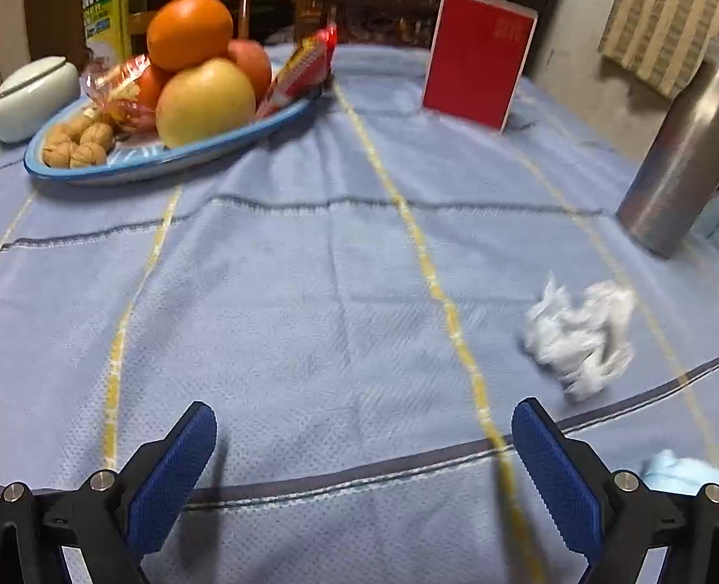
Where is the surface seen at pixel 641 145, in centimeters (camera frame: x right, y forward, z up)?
(95.9, 90.2, 51.3)

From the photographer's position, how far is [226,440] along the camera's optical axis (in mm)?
125

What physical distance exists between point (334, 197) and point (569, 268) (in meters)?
0.164

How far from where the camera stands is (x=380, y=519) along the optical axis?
0.369ft

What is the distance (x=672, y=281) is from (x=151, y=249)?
387 mm

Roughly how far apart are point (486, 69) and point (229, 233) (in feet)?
0.991

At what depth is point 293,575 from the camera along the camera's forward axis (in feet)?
0.312

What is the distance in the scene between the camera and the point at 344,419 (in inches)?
5.41

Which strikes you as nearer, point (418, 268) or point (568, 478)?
point (568, 478)

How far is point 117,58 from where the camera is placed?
0.331 m

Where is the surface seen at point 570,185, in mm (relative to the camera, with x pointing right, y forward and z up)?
(201, 298, 103)

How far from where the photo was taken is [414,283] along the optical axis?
0.189 m

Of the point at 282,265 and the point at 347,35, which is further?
the point at 347,35

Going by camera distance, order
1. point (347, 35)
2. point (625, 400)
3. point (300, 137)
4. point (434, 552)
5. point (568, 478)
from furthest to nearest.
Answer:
point (347, 35), point (300, 137), point (625, 400), point (434, 552), point (568, 478)

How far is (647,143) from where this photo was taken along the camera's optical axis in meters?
0.875

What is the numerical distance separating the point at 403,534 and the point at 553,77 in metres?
1.695

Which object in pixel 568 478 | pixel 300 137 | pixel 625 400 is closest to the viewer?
pixel 568 478

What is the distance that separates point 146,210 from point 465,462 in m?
0.232

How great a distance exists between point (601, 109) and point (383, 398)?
1.452 m

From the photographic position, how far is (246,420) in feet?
0.431

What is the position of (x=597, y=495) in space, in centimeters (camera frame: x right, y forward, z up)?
(5.3, 5.9, -4.5)

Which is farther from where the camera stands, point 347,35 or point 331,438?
point 347,35

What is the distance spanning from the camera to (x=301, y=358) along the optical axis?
15.3cm
